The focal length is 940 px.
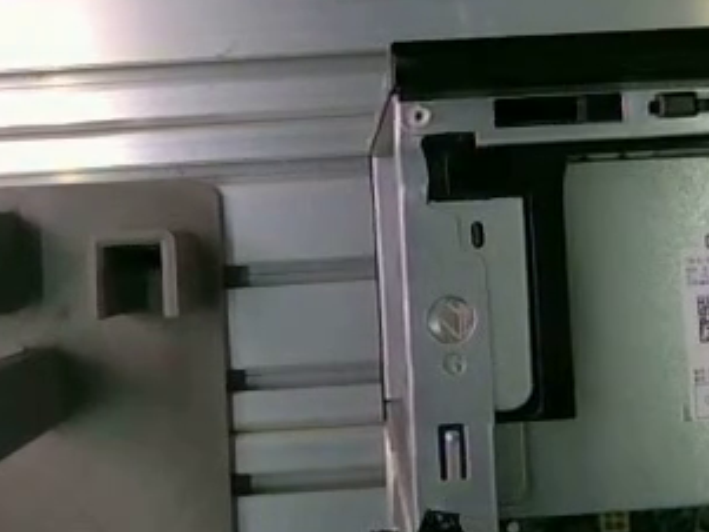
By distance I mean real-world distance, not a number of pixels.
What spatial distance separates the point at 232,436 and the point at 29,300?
3.66 inches

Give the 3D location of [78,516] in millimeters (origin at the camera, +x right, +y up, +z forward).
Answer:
(-104, -94, 358)

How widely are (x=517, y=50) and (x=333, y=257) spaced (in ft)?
0.593

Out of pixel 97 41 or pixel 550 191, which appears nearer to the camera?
pixel 550 191

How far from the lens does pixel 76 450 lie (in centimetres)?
35.7

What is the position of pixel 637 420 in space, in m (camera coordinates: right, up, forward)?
(0.061, -0.033, 0.204)

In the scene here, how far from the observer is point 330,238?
1.183 ft

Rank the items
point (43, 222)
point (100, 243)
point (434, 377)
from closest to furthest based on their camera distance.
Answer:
point (434, 377)
point (100, 243)
point (43, 222)

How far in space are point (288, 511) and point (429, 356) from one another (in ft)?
0.637

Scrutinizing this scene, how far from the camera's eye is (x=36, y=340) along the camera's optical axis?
0.356m

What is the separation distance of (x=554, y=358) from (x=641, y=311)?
25 millimetres

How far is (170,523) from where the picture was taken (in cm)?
35.8

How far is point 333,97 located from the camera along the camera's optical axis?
0.359 m

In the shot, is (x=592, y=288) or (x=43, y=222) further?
(x=43, y=222)

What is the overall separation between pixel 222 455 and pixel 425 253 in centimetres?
19.6

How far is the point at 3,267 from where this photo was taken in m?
0.341

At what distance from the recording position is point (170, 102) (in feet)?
1.178

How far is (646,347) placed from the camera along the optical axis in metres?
0.203

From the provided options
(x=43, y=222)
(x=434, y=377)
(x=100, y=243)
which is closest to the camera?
(x=434, y=377)

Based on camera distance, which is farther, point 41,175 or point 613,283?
point 41,175

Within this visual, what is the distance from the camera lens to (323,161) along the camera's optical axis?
0.360m

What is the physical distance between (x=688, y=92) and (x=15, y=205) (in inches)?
10.19

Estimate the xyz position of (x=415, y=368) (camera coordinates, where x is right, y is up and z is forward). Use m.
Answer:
(0.012, -0.020, 0.190)
